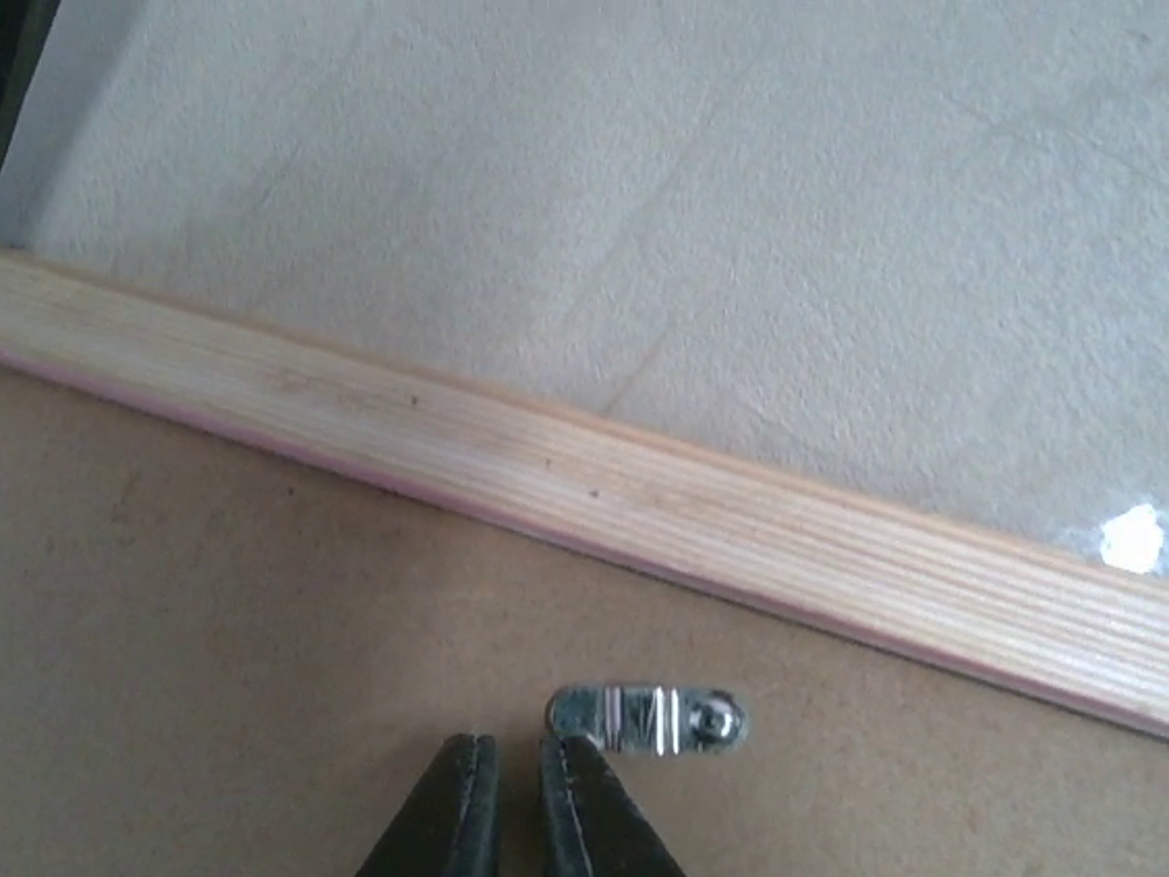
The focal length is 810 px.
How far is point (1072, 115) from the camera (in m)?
0.120
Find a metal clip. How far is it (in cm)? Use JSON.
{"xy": [660, 720], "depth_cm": 10.6}
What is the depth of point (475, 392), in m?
0.122
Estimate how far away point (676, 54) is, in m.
0.132
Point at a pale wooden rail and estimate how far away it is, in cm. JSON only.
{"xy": [1000, 610], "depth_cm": 10.4}
